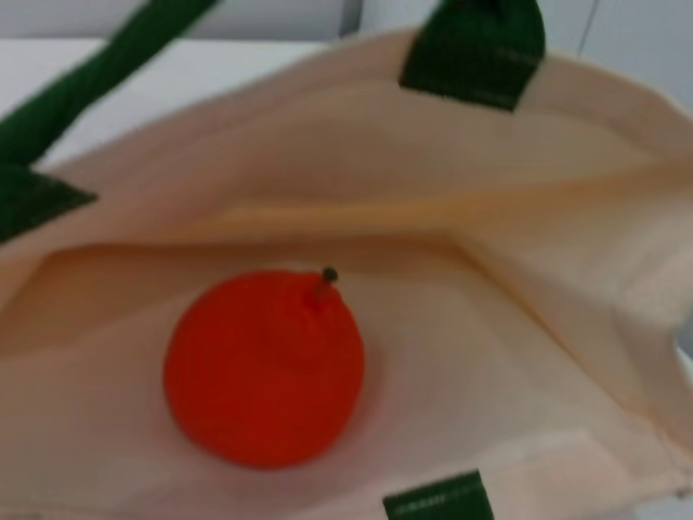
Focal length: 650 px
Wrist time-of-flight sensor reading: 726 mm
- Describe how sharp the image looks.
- The image is soft and slightly blurry, with little fine detail.
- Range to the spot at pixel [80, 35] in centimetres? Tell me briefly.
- From where the picture was taken, the spot at pixel [80, 35] is about 68.3 cm away.
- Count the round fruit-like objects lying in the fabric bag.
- One.
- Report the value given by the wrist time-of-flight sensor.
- 726 mm
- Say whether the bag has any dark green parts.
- Yes, it does.
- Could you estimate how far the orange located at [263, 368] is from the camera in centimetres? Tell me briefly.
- From the lens, the orange located at [263, 368] is about 25.9 cm away.
